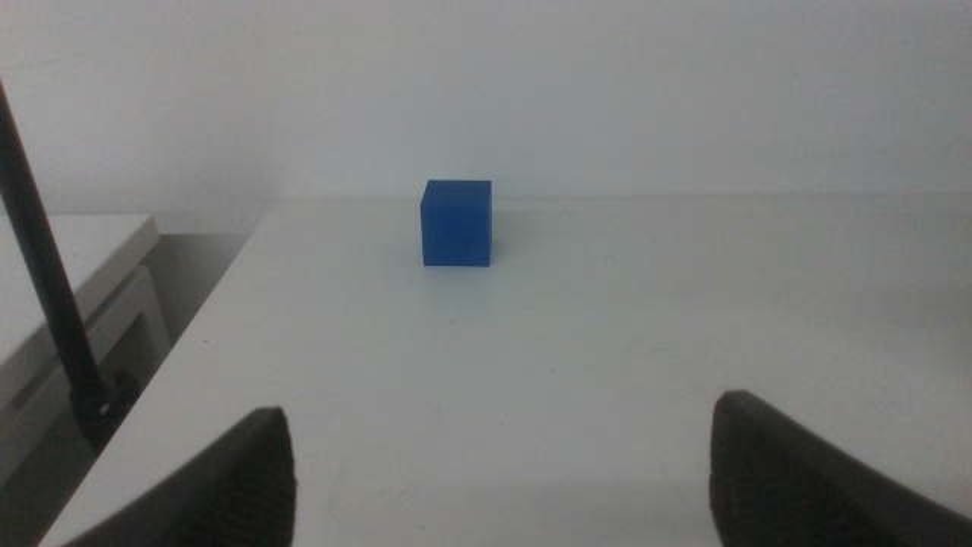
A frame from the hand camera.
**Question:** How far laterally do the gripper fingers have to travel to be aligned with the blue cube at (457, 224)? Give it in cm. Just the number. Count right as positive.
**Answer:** -2.4

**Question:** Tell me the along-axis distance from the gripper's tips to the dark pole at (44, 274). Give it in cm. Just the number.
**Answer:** 28.8

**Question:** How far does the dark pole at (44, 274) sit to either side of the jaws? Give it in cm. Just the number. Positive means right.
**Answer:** -26.8

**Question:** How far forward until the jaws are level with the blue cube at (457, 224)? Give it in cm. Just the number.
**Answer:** 39.1

